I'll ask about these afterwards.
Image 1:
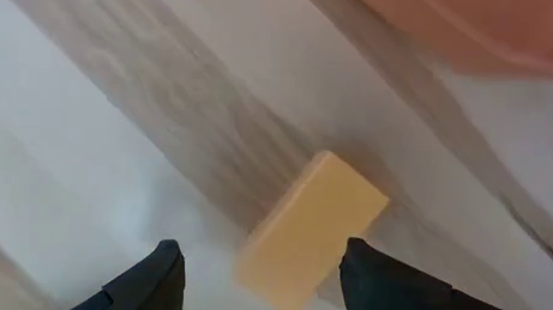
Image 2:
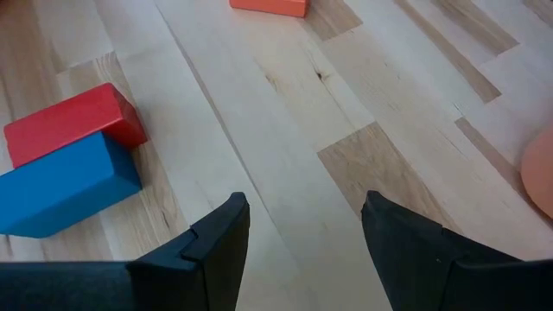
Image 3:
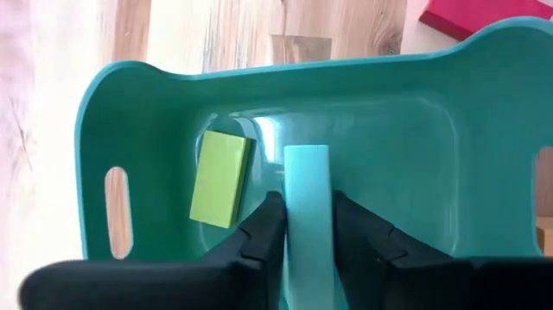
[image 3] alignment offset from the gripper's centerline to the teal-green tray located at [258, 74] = left 2.0 cm, up 4.7 cm
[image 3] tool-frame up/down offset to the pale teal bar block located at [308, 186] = up 1.5 cm
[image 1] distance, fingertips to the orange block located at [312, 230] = 4.6 cm
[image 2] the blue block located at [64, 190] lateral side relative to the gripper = left
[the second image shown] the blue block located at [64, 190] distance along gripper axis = 2.7 cm
